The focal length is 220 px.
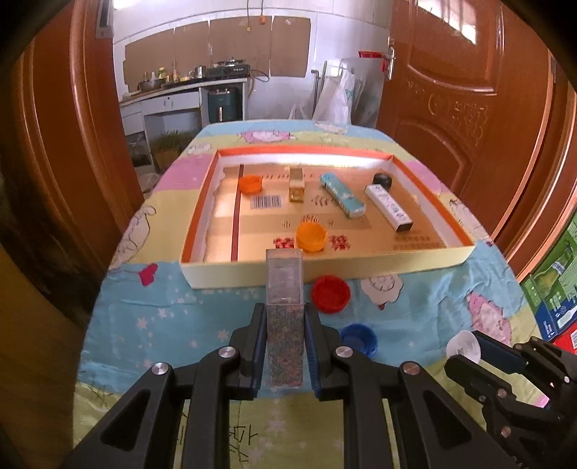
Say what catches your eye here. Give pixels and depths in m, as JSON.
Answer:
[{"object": "shallow cardboard tray", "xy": [324, 270], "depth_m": 0.173}, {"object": "red cap", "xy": [331, 292], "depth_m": 0.173}, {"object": "blue cap", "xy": [358, 339], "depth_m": 0.149}, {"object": "kitchen counter", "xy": [179, 89], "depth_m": 1.132}]

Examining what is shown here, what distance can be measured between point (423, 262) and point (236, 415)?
8.07 inches

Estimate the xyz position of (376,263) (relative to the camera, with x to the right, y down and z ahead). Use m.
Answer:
(0.076, 0.010, 0.175)

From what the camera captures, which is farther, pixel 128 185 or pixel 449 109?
pixel 449 109

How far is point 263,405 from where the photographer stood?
0.118 m

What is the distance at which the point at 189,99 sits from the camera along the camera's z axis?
1214 mm

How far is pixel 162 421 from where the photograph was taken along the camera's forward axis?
0.045 metres

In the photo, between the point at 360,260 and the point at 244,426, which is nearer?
the point at 244,426

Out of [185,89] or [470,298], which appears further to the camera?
[185,89]

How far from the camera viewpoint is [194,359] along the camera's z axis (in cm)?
13.4

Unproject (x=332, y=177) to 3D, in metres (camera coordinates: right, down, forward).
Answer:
(0.061, -0.099, 0.278)

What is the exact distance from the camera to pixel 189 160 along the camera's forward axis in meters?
0.347

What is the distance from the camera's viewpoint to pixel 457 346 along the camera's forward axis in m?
0.105

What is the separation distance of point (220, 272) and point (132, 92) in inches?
83.24

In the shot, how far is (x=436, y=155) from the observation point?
61.3 centimetres

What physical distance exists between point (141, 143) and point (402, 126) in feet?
6.317

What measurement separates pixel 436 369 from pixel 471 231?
0.247 m

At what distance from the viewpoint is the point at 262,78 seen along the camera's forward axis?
1.508 meters
